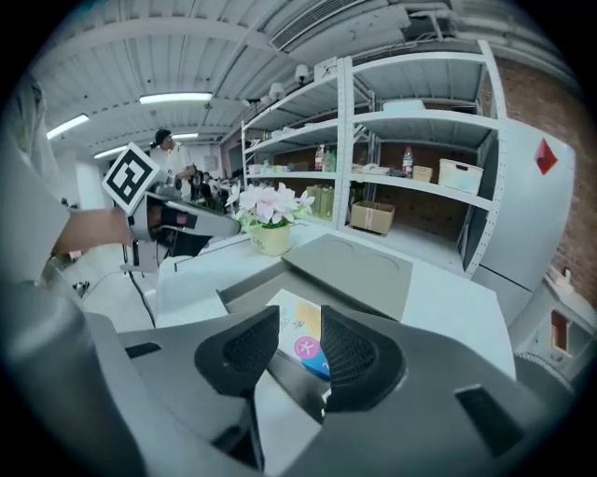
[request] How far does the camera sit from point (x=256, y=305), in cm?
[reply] 22.7 centimetres
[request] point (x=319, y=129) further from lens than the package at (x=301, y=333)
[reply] yes
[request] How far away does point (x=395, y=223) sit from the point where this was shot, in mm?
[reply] 1235 millimetres
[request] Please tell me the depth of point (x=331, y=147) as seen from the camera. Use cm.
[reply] 156.3 centimetres
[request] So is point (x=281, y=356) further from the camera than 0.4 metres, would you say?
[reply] no
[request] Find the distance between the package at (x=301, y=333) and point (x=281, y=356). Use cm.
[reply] 4.1 centimetres
